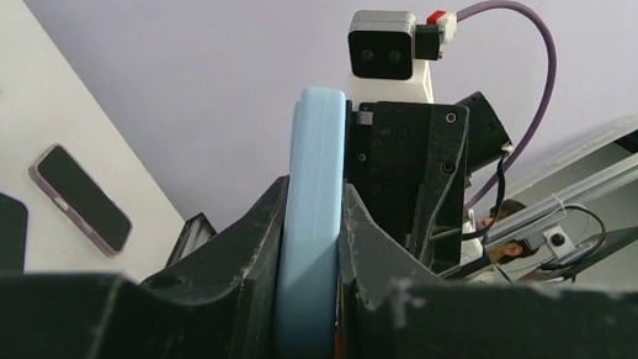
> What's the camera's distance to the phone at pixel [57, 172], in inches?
22.7 inches
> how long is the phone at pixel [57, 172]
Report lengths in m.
0.152 meters
